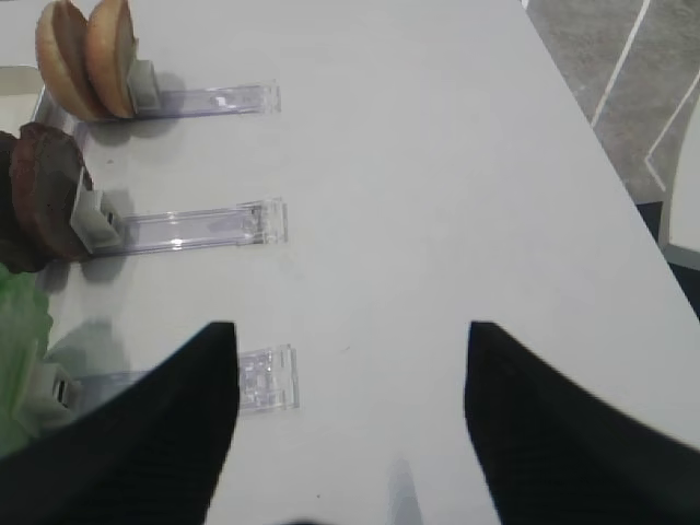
<question>Relative to my fingertips, how far to the side is the patties at [44, 191]?
Options: 6 inches left | 6 inches right</question>
<answer>6 inches left</answer>
<question>Along the approach direction, how far is the patties at [44, 191] past the fingertips?
Options: 14 inches | 7 inches</question>
<answer>7 inches</answer>
